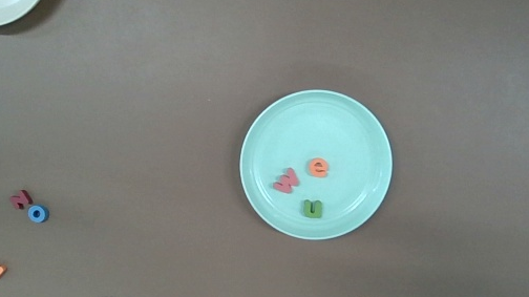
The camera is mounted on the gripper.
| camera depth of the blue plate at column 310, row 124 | 545 millimeters |
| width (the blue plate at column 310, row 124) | 197 millimeters |
